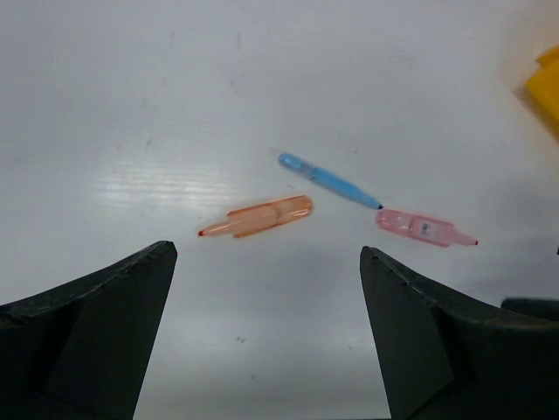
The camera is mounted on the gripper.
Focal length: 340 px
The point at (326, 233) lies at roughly 35 centimetres from the camera.
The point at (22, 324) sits 6 centimetres from the camera.
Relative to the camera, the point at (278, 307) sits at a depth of 35 centimetres.
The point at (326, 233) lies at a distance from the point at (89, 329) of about 28 centimetres.
